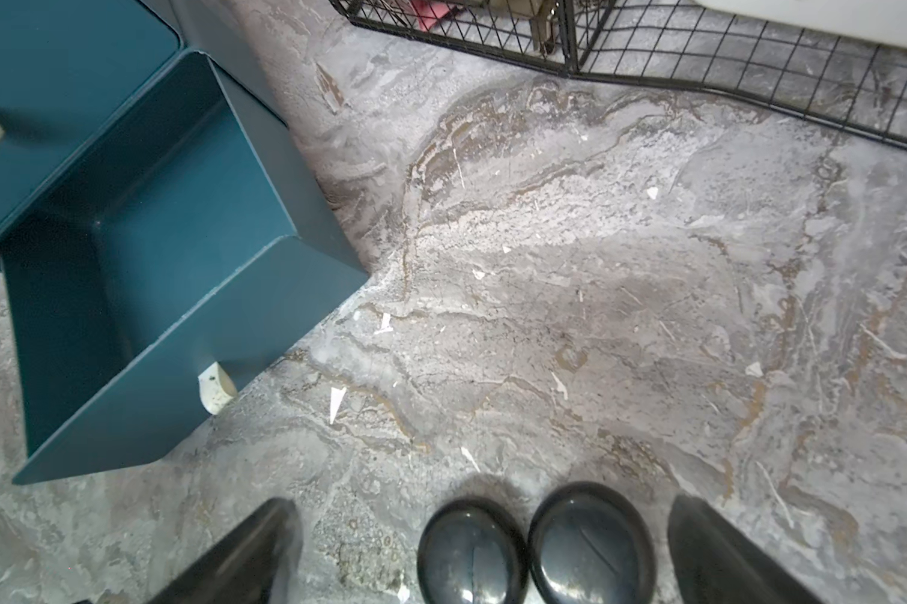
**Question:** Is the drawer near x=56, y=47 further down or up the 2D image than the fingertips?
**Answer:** In the 2D image, the drawer near x=56, y=47 appears further up.

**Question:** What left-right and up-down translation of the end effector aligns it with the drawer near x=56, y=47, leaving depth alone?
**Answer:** 208 mm left and 99 mm up should do it.

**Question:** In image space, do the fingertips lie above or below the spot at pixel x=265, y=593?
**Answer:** The fingertips appear above the spot at pixel x=265, y=593 in the 2D image.

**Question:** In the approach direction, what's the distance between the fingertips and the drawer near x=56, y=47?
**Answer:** Close to 156 mm.

